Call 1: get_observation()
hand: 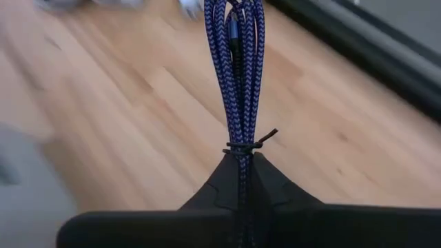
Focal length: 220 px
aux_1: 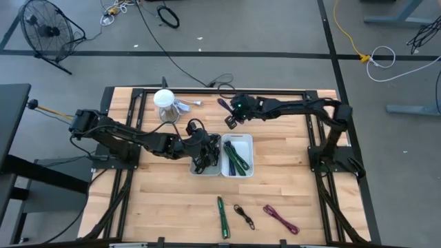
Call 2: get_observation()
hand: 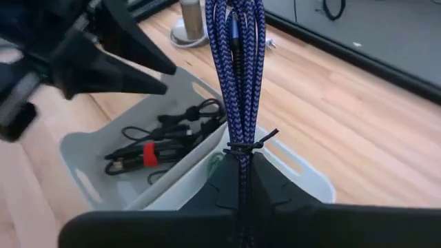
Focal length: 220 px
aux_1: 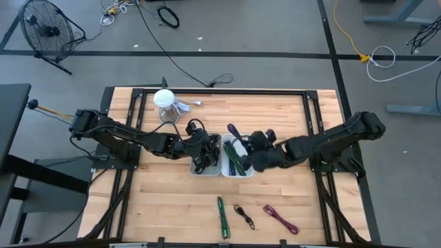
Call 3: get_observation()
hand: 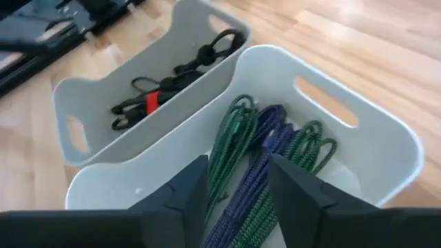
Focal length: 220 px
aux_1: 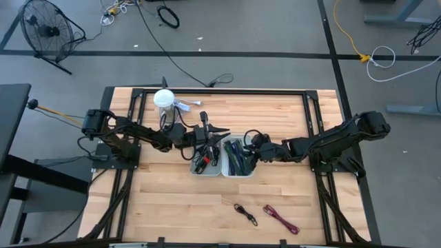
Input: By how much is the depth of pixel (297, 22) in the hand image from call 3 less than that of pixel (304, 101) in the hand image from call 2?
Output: 7.4 centimeters
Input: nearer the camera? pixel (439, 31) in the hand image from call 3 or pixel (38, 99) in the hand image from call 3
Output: pixel (439, 31) in the hand image from call 3
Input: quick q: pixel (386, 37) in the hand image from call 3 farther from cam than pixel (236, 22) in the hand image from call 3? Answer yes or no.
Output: yes
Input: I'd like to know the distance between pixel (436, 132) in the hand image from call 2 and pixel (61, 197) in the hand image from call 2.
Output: about 55.5 centimeters
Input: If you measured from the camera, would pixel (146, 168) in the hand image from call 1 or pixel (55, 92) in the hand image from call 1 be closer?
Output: pixel (146, 168) in the hand image from call 1
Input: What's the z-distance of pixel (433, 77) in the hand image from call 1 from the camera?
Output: about 18.5 centimeters
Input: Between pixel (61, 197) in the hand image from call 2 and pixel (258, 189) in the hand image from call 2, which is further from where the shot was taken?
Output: pixel (61, 197) in the hand image from call 2
